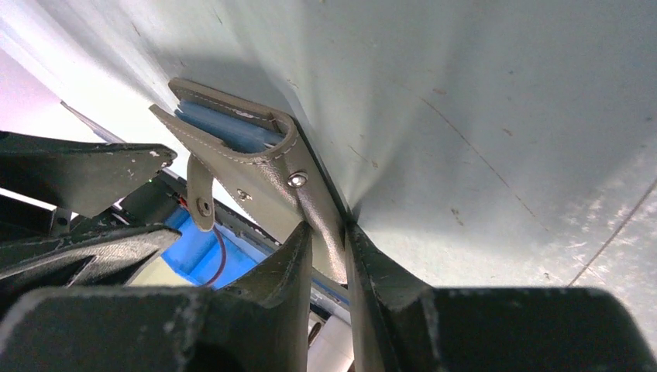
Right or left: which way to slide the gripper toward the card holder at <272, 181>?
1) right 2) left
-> 2) left
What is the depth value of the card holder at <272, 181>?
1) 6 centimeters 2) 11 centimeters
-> 2) 11 centimeters
